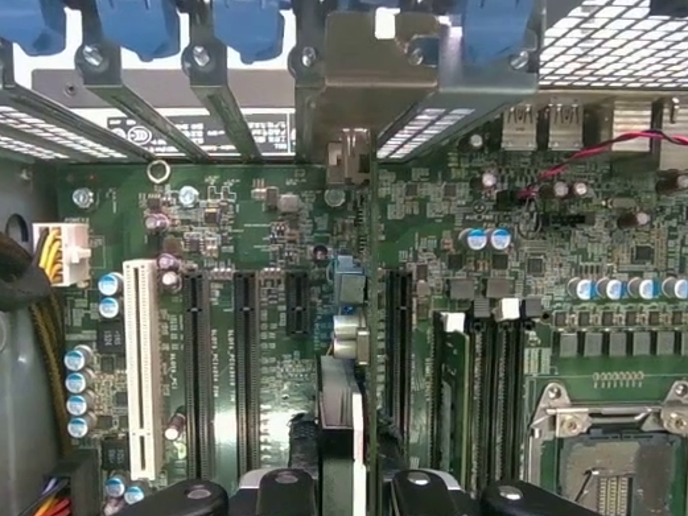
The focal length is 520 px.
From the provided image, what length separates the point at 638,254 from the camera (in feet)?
0.728

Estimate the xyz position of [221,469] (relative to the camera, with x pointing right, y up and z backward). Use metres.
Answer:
(-0.051, -0.087, -0.209)

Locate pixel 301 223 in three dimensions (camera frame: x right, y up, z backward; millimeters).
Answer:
(-17, 14, -209)

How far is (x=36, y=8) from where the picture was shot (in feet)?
0.271

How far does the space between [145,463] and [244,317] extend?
0.068m

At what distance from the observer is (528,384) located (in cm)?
22.0

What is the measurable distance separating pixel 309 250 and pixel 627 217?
129mm

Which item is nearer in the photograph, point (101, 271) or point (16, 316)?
point (16, 316)

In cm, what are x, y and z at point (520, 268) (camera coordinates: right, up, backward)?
(7.2, -0.4, -21.8)

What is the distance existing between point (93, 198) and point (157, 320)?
54 millimetres

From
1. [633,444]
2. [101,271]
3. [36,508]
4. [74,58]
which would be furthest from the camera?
[633,444]

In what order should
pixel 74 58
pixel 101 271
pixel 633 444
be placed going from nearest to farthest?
pixel 74 58, pixel 101 271, pixel 633 444

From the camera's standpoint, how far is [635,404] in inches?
8.81

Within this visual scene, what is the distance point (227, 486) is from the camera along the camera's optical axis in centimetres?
21.0

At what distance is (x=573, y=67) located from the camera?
0.159 m

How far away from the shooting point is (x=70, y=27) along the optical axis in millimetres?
92

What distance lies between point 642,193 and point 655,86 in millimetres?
56

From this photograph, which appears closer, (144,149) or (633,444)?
(144,149)

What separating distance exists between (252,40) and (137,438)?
163mm

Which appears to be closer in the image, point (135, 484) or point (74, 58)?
point (74, 58)

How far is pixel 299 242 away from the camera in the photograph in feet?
0.686

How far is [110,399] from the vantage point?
20.3 centimetres

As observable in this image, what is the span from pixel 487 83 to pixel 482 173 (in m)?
0.114
